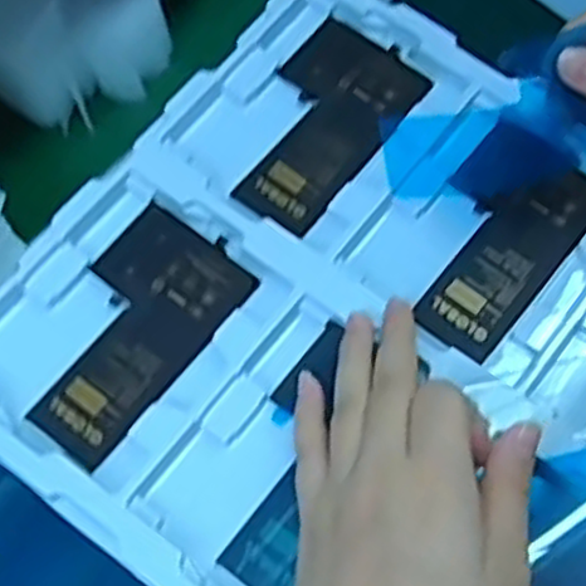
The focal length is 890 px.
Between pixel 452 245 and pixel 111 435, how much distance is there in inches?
6.69

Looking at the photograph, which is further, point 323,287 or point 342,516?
point 323,287

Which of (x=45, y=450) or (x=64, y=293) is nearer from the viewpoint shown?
(x=45, y=450)

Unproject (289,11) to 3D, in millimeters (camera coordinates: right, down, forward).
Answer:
(-1, -139, 454)

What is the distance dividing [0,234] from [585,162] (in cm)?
27.1

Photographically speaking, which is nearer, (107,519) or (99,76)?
(107,519)

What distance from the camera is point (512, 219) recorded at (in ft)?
1.334

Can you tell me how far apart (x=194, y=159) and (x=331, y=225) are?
0.238 feet

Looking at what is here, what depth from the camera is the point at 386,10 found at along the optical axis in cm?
44.7

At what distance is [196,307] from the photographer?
1.306ft

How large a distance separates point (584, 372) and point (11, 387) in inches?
9.59

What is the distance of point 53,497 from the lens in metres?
0.365

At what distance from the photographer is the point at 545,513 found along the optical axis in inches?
13.59

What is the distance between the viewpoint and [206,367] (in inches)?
15.11

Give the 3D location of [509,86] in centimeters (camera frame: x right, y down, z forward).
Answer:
(10.4, -9.8, 42.5)

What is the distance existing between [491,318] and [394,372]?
6.0cm

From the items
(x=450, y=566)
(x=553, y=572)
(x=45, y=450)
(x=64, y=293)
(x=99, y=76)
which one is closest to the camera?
(x=450, y=566)

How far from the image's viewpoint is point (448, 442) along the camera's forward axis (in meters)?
0.318

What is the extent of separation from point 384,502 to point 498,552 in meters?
0.044

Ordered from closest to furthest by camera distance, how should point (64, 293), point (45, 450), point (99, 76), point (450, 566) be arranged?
point (450, 566), point (45, 450), point (64, 293), point (99, 76)

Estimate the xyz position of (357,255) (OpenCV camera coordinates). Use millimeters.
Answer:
(29, -16, 399)

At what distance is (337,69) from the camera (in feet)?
1.454

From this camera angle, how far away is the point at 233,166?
42.5 centimetres
